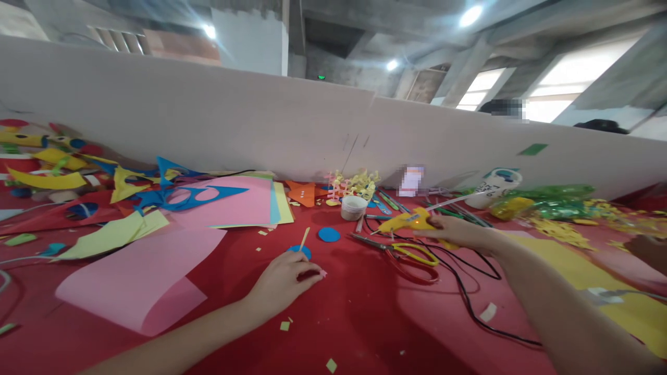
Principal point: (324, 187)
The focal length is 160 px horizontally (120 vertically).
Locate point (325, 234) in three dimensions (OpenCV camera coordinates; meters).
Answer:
(0.002, 0.152, 0.400)

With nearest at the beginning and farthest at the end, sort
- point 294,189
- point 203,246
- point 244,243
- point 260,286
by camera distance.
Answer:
point 260,286, point 203,246, point 244,243, point 294,189

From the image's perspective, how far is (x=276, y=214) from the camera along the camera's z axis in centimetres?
44.4

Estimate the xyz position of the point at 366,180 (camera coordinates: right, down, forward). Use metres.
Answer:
(0.159, -0.039, 0.621)

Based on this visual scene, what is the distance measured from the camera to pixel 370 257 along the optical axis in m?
0.35

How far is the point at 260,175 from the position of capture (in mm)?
561

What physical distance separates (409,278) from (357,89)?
0.55 m

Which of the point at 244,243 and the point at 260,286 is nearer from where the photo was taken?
the point at 260,286

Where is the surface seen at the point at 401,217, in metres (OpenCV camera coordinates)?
(0.157, 0.081, 0.335)

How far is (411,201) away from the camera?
2.108ft

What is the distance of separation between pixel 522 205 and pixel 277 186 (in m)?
0.85

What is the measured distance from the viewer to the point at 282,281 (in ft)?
0.76

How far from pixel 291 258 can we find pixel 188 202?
32.5cm

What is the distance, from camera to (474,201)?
64.9cm

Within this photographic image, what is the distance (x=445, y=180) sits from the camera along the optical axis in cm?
72.1

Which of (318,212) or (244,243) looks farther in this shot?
(318,212)

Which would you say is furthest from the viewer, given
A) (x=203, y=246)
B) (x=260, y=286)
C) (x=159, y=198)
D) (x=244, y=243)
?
(x=159, y=198)

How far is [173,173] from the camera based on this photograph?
1.727ft

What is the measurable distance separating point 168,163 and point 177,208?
18.1 cm

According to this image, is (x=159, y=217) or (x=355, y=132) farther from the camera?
(x=355, y=132)

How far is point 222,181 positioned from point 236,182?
3.9 centimetres

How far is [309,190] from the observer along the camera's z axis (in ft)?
1.84

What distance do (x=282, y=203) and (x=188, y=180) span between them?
0.31 m
